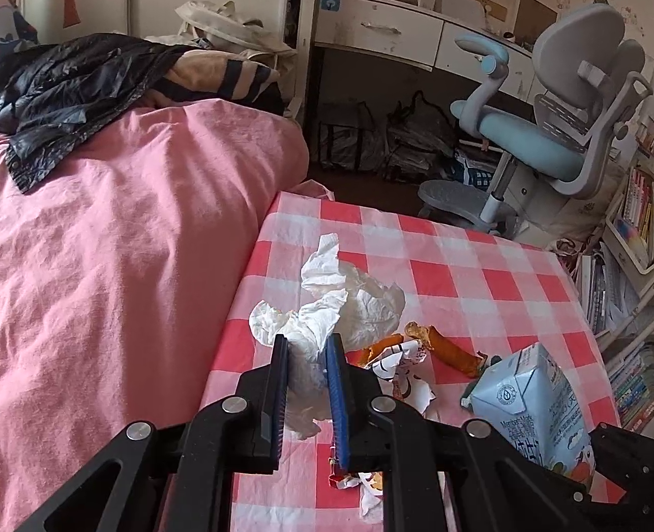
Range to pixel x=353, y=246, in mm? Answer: 378 mm
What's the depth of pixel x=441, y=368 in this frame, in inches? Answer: 11.0 in
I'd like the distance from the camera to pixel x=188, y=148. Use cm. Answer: 39.0 cm
